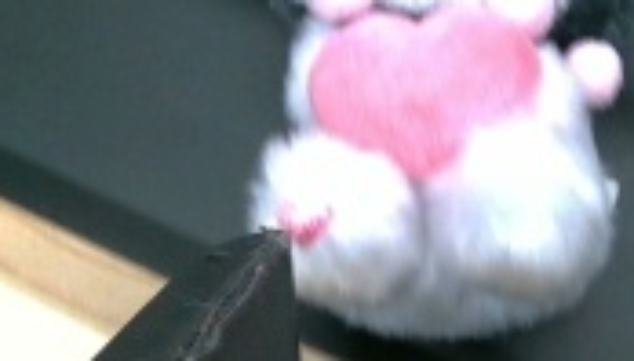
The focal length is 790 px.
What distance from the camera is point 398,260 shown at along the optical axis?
0.095 metres

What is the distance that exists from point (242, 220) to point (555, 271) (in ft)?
0.242

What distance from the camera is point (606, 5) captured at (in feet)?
0.412

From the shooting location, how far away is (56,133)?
17.5 centimetres

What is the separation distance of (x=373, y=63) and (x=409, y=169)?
17mm

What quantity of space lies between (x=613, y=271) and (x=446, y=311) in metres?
0.054

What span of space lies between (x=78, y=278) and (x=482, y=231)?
89 millimetres

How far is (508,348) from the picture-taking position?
5.63 inches

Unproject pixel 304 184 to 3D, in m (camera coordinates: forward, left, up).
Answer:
(0.096, 0.001, -0.001)

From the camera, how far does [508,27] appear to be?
0.116 m

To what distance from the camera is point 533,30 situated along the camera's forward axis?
0.117 meters

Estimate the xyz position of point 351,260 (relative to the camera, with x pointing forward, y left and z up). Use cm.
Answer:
(9.5, -0.4, -1.0)

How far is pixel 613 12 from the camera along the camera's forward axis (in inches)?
5.00

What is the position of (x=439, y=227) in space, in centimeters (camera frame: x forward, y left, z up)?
(10.9, -1.7, -0.7)

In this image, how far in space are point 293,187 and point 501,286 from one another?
32 millimetres

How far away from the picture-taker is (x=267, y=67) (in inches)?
6.74

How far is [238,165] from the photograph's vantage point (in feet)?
0.541

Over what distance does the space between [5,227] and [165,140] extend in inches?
1.37
